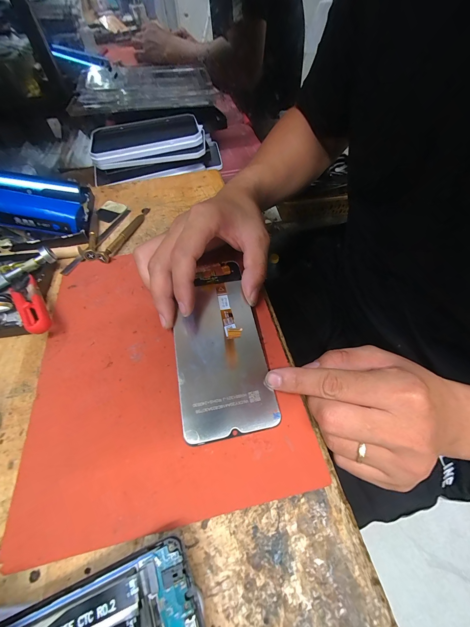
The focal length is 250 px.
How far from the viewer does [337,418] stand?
162mm

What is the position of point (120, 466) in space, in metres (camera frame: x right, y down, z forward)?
(-0.078, 0.104, 0.173)

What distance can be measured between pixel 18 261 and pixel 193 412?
25.4 cm

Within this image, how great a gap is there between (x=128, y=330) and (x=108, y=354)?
0.027 m

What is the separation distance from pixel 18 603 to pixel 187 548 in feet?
0.311

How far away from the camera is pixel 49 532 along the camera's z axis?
0.501 ft

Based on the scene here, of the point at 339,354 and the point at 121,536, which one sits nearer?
the point at 121,536

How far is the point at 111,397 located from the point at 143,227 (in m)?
0.218

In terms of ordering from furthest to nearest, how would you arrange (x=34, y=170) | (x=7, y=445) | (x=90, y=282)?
(x=34, y=170) → (x=90, y=282) → (x=7, y=445)

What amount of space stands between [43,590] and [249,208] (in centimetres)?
30.2

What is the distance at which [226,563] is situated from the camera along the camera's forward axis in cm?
14.9

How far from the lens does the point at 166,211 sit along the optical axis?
1.132ft

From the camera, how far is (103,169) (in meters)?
0.398

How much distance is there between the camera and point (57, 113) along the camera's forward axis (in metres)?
0.673

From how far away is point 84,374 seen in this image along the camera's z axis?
0.212 m

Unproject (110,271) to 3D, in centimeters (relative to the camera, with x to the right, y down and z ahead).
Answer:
(-13.6, -4.5, 27.7)

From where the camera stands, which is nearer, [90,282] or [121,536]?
[121,536]

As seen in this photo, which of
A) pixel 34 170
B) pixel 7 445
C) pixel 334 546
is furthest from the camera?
pixel 34 170

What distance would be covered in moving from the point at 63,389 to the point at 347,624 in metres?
0.233

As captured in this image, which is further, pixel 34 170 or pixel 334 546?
pixel 34 170

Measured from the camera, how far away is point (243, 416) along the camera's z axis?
0.184 metres

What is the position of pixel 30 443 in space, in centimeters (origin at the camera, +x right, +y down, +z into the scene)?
(-14.5, 9.3, 18.1)

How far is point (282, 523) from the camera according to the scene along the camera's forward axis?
0.158m
